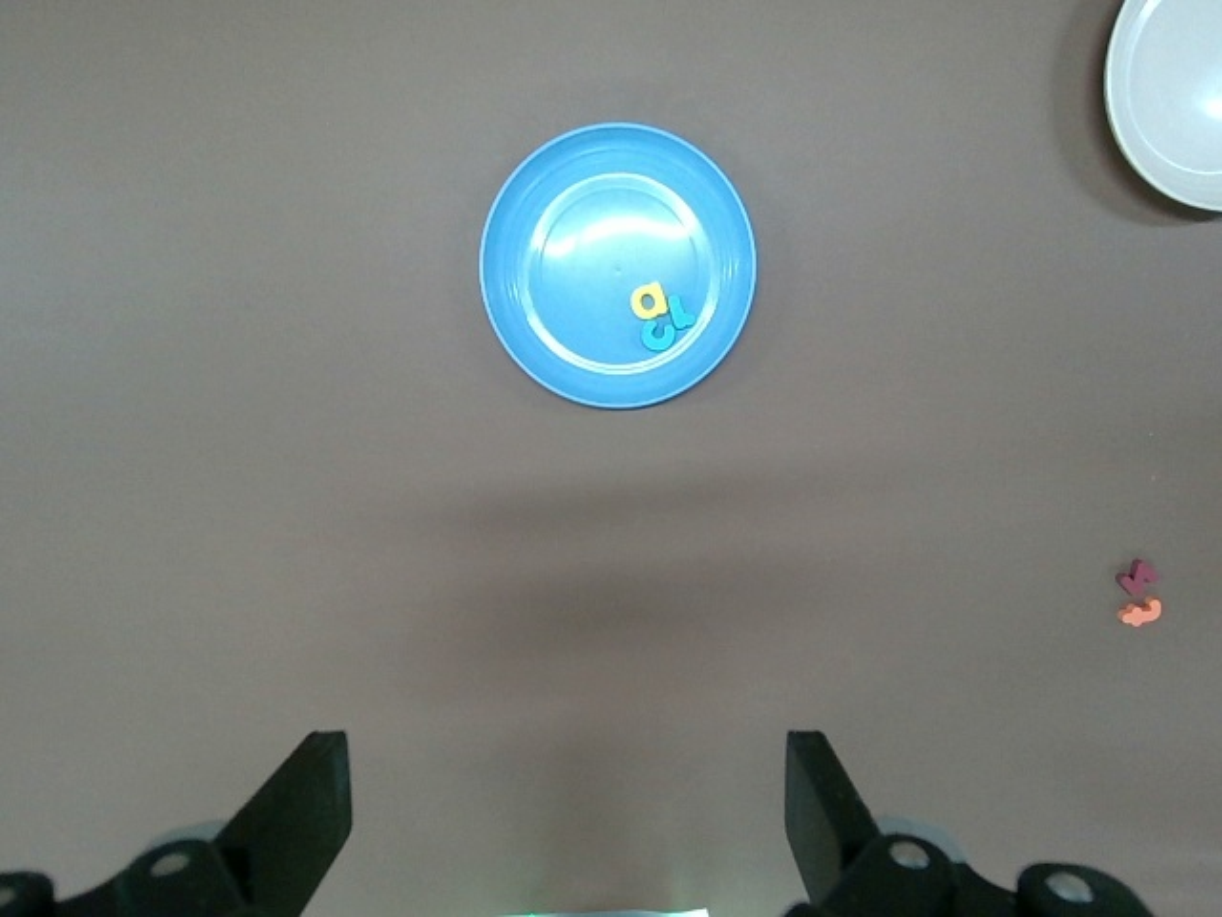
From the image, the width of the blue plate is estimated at 19.8 cm.
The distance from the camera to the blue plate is 54.4 cm.
